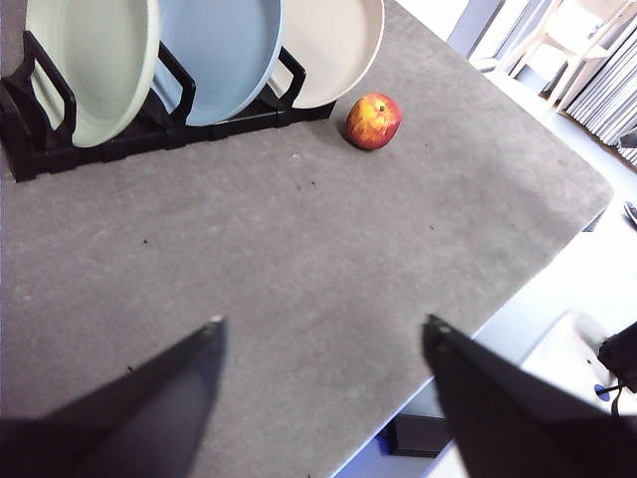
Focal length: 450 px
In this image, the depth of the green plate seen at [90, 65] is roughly 43.8 centimetres.
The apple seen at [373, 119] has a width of 6.8 centimetres.
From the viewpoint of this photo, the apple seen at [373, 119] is 59.1 centimetres away.
